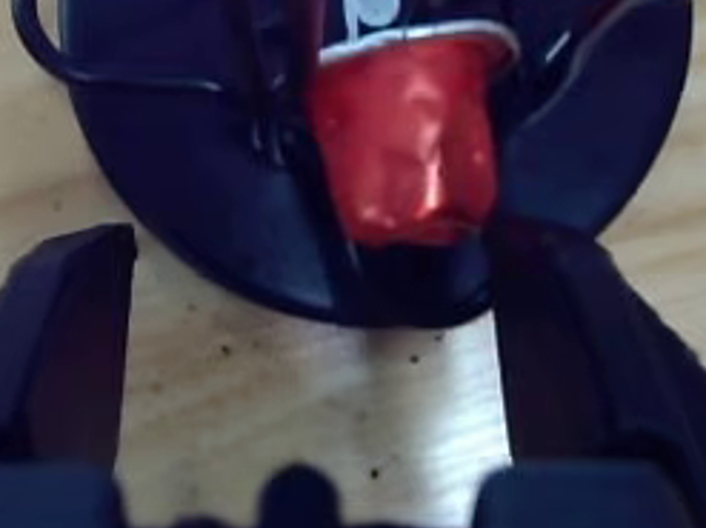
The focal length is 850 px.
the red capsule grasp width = 2.5cm
